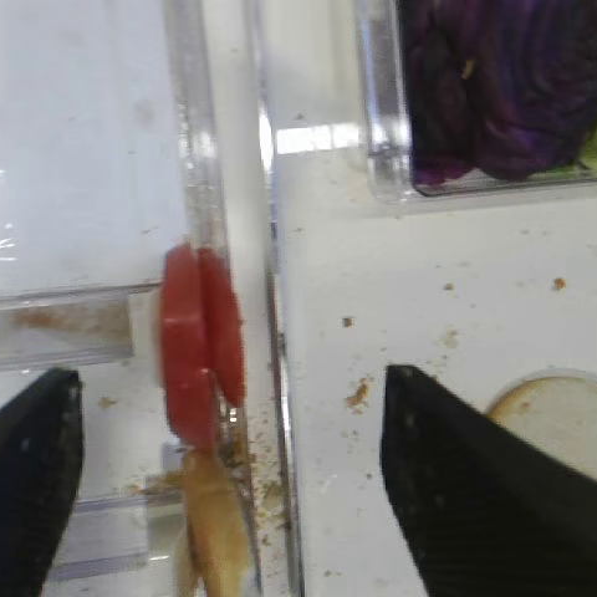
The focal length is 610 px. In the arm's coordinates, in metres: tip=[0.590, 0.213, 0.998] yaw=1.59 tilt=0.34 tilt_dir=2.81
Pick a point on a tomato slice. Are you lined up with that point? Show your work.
Tomato slice: at (220, 305)
Spot straight below the gripper: (196, 332)
Error right in the image ≈ 0.008 m
Error up in the image ≈ 0.010 m
Image right, in the arm's axes = (cos(yaw), sin(yaw)) = (cos(1.59), sin(1.59)) = (-0.019, 1.000)
Image up, in the arm's axes = (-sin(yaw), cos(yaw)) = (-1.000, -0.019)
Move = error right * image right + error up * image up = 0.008 * (-0.019, 1.000) + 0.010 * (-1.000, -0.019) = (-0.010, 0.008) m
Target = tip + move = (0.590, 0.213) + (-0.010, 0.008) = (0.580, 0.221) m
Distance to move = sqrt((-0.010)^2 + 0.008^2) = 0.013 m
Lined up (within 0.02 m)? 0.013 < 0.02, so yes
